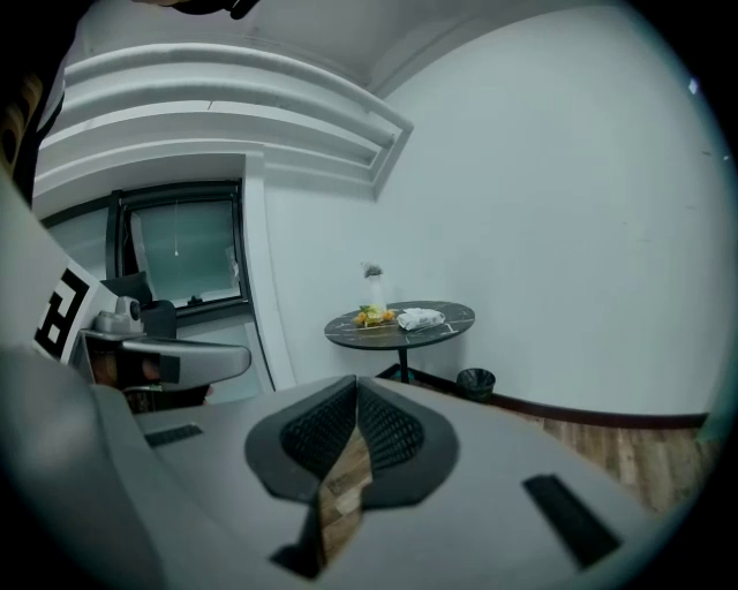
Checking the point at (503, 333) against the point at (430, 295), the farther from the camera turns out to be the point at (430, 295).
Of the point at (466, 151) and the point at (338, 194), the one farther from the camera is the point at (338, 194).
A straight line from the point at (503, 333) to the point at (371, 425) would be 1132 mm long.
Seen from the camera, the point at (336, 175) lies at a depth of 1189 mm.
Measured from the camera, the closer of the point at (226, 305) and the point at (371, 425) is the point at (371, 425).
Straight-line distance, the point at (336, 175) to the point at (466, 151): 924 mm.
